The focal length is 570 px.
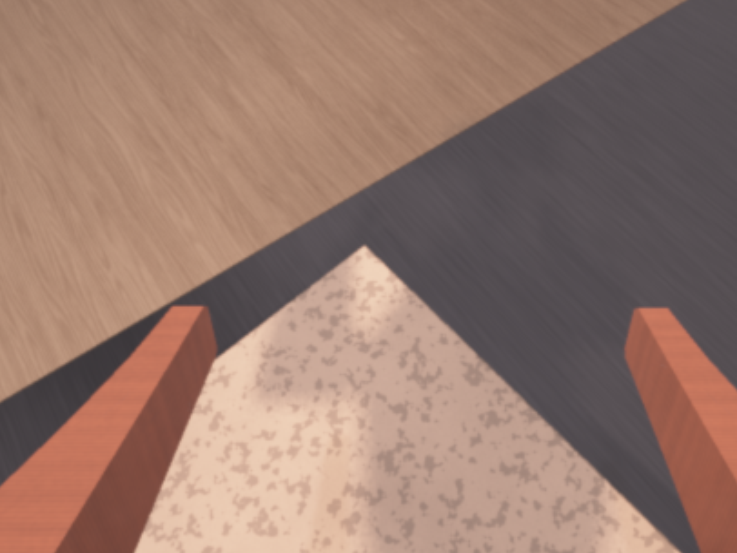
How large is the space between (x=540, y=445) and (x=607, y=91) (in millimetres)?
232

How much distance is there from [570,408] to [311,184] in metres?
0.98

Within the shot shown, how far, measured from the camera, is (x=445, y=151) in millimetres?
307

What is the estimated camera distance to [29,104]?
1.31 m

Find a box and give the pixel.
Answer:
(394, 510)

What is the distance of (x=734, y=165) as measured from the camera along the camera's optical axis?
0.29 metres

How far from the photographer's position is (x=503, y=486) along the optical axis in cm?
18.0

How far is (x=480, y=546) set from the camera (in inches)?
6.85

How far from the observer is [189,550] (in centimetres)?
18.2

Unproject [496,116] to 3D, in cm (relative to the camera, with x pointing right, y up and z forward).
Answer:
(7.4, 9.3, 31.6)

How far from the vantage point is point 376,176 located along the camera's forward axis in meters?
1.16

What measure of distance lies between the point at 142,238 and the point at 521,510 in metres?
1.07

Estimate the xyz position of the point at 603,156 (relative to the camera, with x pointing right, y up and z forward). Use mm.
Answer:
(131, 67, 297)

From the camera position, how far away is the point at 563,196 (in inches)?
11.31
